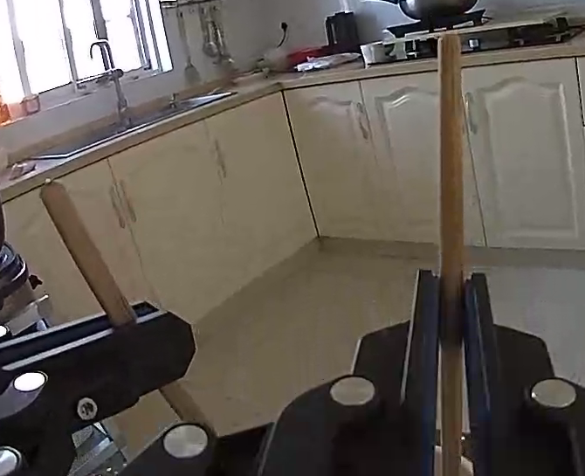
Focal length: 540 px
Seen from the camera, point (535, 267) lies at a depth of 1.69 m.
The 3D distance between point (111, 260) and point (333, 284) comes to 0.83 m.
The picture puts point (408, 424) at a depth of 0.08 m.
